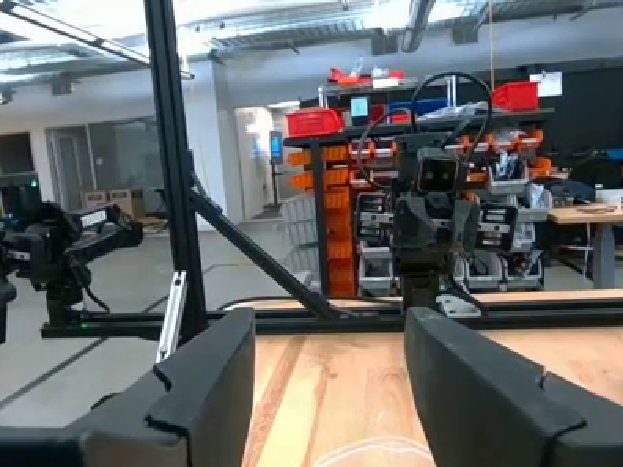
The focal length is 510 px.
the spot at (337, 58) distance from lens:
558 centimeters
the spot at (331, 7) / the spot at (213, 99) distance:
157 centimeters
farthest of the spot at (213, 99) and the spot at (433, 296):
the spot at (213, 99)
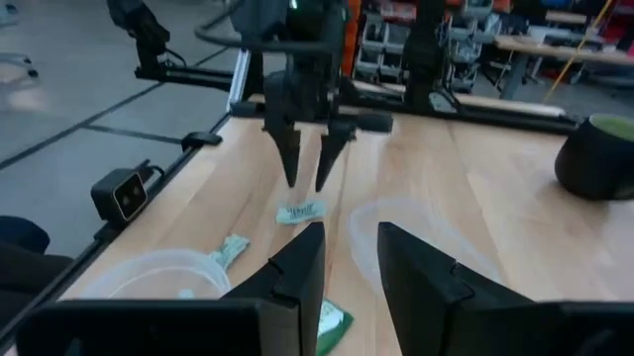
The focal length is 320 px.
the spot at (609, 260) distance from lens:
37 centimeters
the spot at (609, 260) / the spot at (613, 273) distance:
2 centimeters
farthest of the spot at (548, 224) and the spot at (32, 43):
the spot at (32, 43)
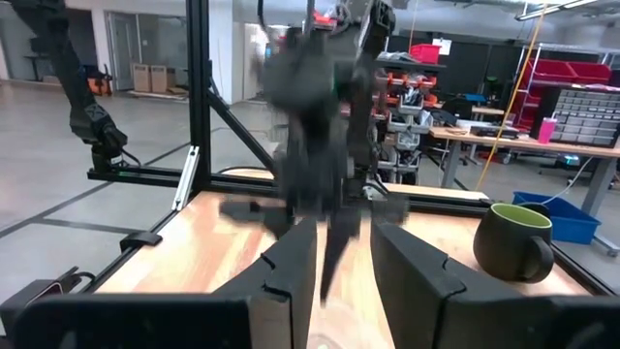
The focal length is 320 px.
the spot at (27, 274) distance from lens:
162 centimeters
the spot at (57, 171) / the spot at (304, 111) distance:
363 centimeters
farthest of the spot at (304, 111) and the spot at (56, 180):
the spot at (56, 180)
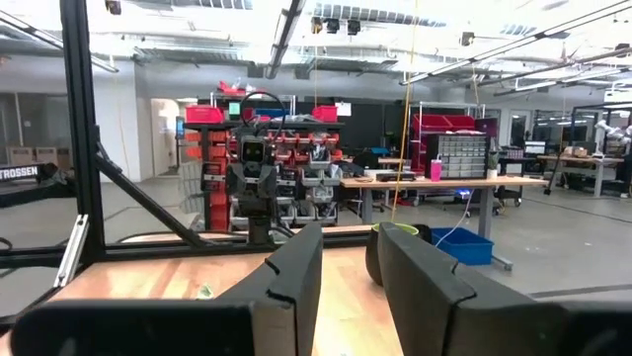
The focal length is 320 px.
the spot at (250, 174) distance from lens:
61 centimeters
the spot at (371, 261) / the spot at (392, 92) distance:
532 centimeters
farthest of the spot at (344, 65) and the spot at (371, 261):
the spot at (344, 65)
